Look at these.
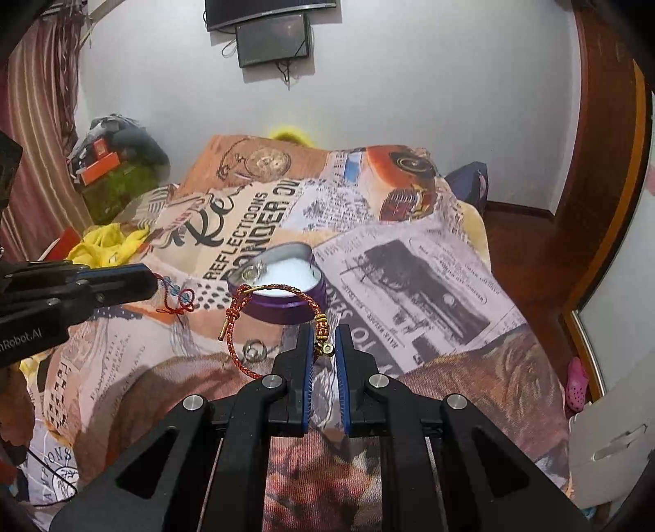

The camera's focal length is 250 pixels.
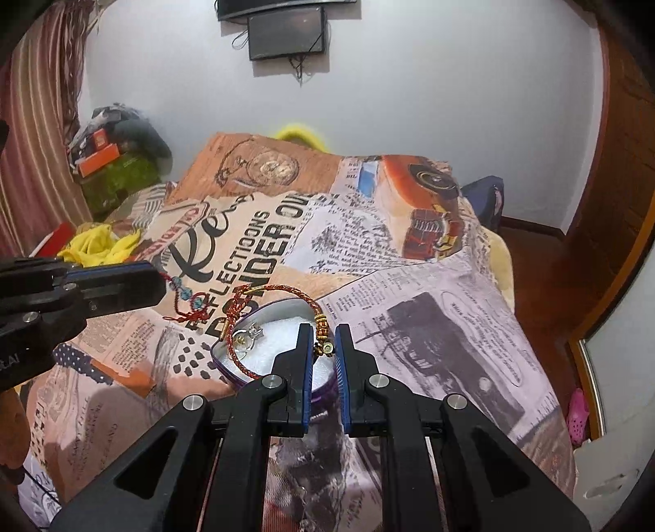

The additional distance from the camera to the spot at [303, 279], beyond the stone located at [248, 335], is 8 cm.
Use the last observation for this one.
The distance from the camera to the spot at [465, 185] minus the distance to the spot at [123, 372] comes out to 114 cm.
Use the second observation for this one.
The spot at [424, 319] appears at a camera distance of 23 cm.
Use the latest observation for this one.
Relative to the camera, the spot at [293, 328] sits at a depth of 21 cm.
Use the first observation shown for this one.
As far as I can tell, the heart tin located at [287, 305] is 22 cm from the camera.
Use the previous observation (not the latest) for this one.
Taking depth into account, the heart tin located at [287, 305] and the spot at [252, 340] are 5 cm apart.
